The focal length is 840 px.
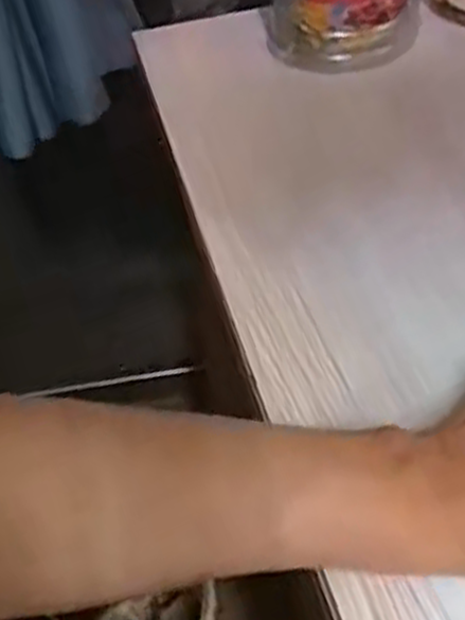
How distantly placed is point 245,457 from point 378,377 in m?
0.14

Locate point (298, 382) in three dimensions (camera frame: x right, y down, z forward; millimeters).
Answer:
(35, 38, 464)

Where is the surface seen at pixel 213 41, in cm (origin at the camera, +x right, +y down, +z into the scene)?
(-1.6, -22.7, 69.3)

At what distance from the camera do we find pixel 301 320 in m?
0.49

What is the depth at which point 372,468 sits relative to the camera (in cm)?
35.8

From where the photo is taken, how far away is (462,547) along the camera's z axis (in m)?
0.35

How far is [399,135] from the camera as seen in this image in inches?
22.36

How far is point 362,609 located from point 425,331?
166mm

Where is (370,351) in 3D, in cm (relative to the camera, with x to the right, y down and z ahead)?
(7.6, 2.2, 47.9)

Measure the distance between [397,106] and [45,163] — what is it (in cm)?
36.7

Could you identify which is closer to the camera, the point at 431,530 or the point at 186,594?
the point at 431,530

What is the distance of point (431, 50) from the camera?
2.041ft

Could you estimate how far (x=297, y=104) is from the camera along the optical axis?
622mm

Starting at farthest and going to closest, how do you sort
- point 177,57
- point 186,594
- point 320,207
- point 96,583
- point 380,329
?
point 186,594, point 177,57, point 320,207, point 380,329, point 96,583

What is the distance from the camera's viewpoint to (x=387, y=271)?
0.51m

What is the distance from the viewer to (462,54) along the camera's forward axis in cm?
61.5

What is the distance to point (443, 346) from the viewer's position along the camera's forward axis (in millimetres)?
475

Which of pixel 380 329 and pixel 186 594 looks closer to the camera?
pixel 380 329

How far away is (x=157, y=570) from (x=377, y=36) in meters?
0.43

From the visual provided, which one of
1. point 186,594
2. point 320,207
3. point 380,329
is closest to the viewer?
point 380,329

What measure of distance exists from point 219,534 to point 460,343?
197 millimetres

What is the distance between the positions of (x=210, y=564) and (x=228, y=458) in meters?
0.04

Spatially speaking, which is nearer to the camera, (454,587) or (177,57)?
(454,587)
